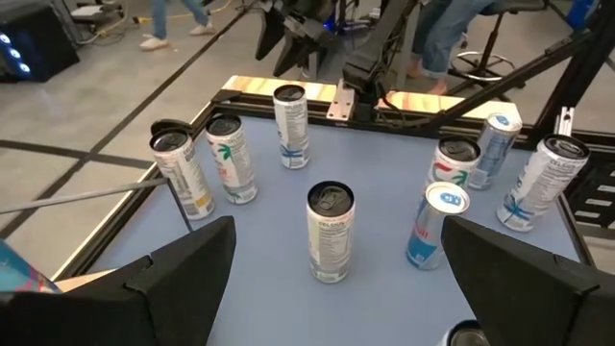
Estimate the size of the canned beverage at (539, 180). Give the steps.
Real size ≈ 15.4 cm
Edges: (504, 223), (574, 139)
Size in the image = √((574 - 504)² + (223 - 139)²) = 109 px
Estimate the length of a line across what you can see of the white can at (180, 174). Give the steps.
Real size ≈ 4.8 cm
Edges: (169, 179), (200, 167)
Size in the image = √((200 - 169)² + (179 - 167)²) = 33 px
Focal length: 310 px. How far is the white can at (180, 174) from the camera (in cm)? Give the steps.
Distance = focal length × real size / size in the image = 310 × 4.8 / 33 = 45.1 cm
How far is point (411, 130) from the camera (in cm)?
67.5
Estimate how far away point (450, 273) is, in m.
0.46
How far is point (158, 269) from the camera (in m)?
0.07
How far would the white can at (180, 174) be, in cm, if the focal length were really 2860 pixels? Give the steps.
Distance = focal length × real size / size in the image = 2860 × 4.8 / 33 = 416.0 cm
